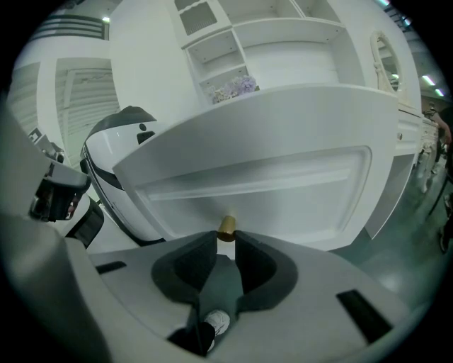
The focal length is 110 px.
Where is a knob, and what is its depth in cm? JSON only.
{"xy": [226, 227], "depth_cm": 11.4}
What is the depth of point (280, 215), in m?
0.110
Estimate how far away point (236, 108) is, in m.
0.078
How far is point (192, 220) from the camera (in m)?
0.138
